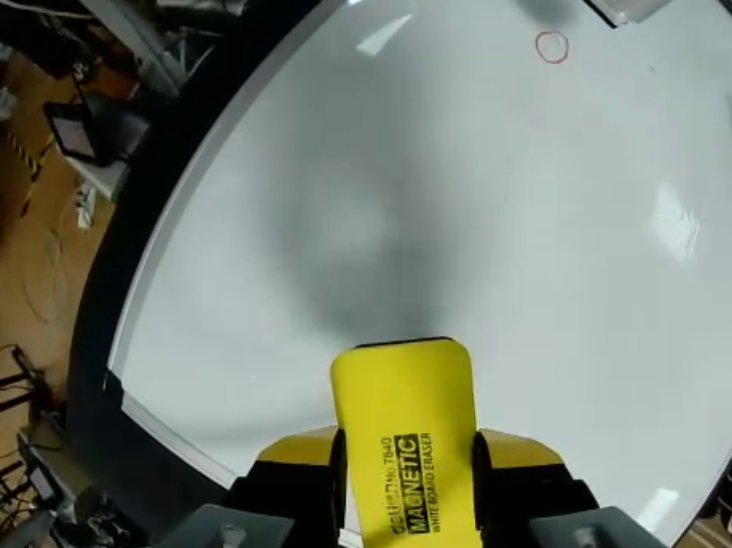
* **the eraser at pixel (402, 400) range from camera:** 100 millimeters
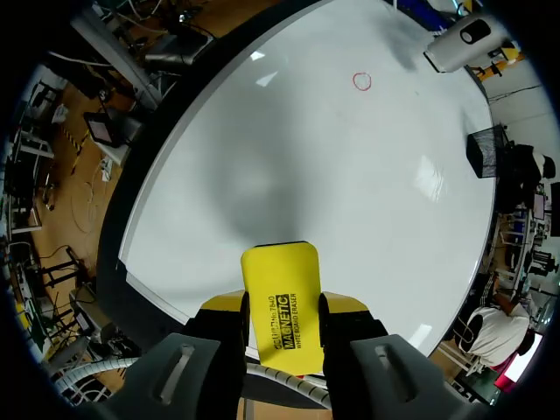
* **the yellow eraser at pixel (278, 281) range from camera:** 100 millimeters
